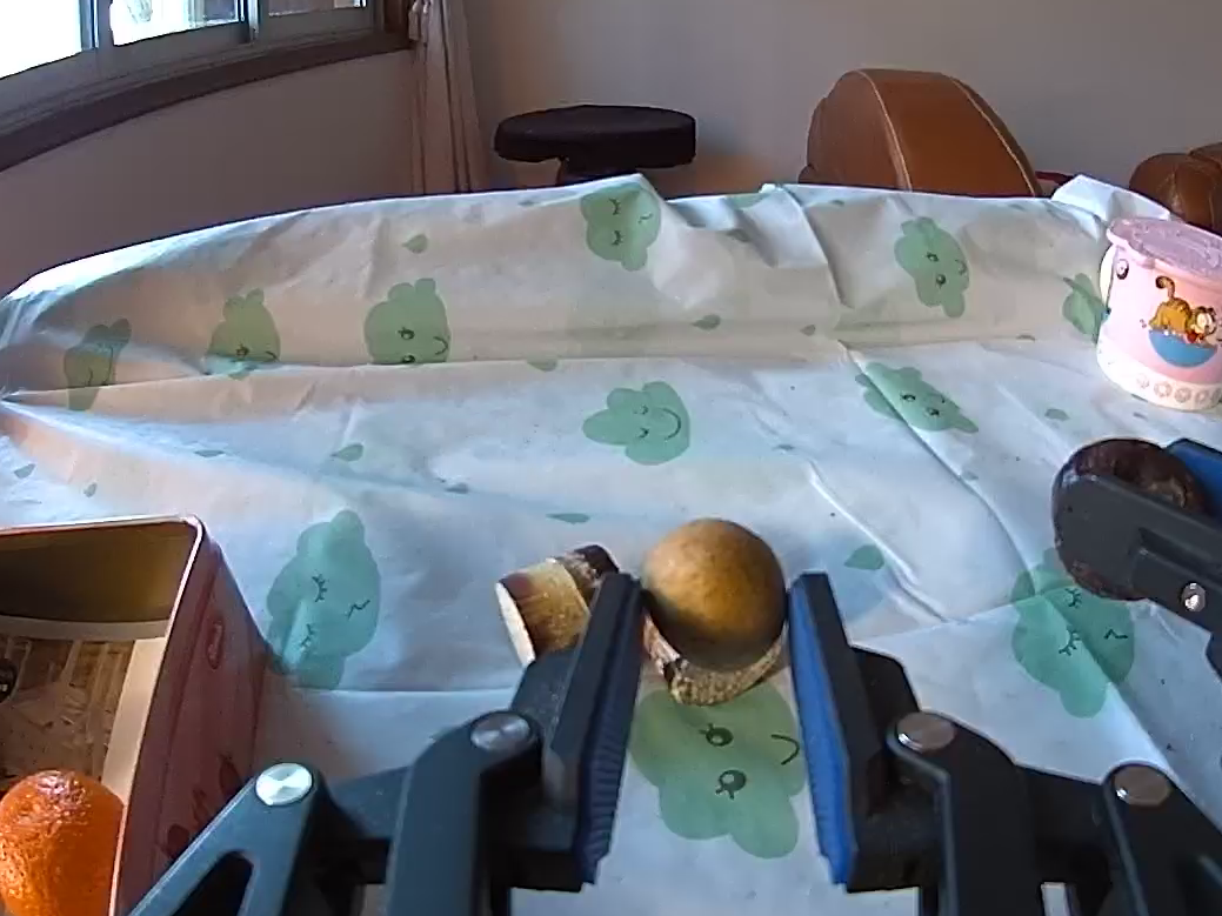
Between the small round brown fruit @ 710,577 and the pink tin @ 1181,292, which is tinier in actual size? small round brown fruit
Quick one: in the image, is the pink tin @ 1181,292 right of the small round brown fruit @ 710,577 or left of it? right
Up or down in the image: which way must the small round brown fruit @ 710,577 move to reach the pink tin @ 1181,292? up
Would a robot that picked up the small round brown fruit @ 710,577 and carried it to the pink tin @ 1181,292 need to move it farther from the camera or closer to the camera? farther
